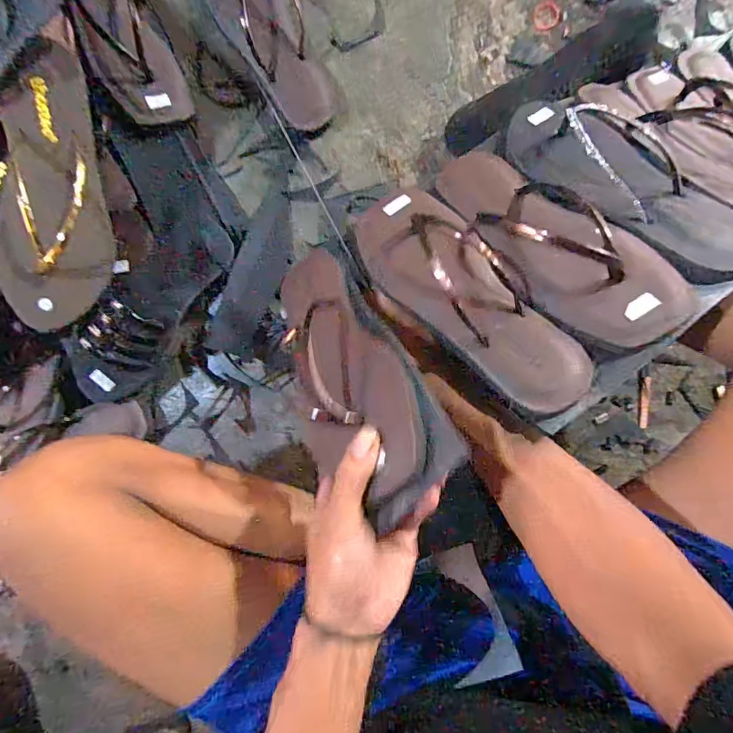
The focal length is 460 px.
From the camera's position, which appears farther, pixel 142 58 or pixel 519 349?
pixel 142 58

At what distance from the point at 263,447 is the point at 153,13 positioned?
504 mm

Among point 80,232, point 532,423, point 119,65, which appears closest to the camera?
point 532,423

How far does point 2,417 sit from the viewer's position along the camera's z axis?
0.514 meters

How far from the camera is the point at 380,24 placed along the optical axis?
54.7 cm

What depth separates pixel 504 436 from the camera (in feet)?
1.101

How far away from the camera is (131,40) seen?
1.684 feet

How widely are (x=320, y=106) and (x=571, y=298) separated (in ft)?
1.244

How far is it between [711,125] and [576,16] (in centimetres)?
24.1

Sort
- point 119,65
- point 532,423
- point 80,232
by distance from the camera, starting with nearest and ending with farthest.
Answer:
point 532,423
point 80,232
point 119,65

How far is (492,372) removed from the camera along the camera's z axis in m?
0.343

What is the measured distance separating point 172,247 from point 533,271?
384 millimetres

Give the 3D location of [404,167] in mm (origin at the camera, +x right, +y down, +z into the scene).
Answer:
(45, -234, 552)

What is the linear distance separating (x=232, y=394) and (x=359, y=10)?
0.471 m

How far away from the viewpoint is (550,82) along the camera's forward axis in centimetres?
50.1

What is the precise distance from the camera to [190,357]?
54.9cm

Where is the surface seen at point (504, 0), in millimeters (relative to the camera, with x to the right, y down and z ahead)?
(161, -423, 548)

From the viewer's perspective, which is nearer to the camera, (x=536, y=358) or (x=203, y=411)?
(x=536, y=358)

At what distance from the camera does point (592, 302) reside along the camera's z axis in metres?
0.347

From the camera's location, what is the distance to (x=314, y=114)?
21.47 inches

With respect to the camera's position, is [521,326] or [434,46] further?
[434,46]

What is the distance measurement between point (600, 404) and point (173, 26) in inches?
25.66

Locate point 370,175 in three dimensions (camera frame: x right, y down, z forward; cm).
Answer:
(0.5, -22.4, 55.0)
